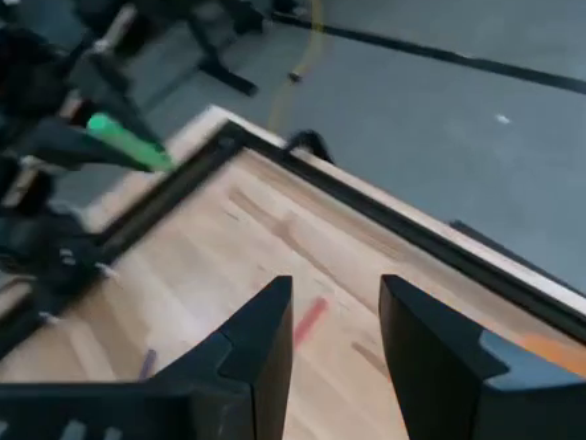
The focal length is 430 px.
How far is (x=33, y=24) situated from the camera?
284 mm

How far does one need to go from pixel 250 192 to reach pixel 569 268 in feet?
3.525

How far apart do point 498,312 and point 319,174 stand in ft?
1.035

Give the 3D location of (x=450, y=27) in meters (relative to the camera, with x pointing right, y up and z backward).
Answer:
(0.837, 1.024, -2.249)

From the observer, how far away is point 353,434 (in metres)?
0.415

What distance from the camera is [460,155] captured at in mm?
1672

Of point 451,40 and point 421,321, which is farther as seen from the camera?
point 451,40

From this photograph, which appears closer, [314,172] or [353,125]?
[314,172]

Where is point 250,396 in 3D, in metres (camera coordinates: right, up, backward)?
(-0.006, -0.023, -0.056)

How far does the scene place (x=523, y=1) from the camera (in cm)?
215.1

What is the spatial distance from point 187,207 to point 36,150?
417mm

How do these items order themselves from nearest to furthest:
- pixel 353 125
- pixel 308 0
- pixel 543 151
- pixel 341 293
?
pixel 341 293, pixel 543 151, pixel 353 125, pixel 308 0

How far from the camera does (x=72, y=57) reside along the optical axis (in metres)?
0.304

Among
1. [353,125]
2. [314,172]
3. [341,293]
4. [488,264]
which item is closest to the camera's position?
[488,264]

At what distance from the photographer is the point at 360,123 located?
6.607ft

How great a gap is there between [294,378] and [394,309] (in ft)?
1.351

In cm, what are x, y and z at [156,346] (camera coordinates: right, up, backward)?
(-17.9, -16.6, -56.6)

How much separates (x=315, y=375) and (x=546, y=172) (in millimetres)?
1383

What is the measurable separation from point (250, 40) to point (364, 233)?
9.301ft

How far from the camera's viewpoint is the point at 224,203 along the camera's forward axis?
69.7 centimetres

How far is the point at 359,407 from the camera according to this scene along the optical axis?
0.429 m

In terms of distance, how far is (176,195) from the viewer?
0.739m

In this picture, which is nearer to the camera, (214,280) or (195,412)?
(195,412)
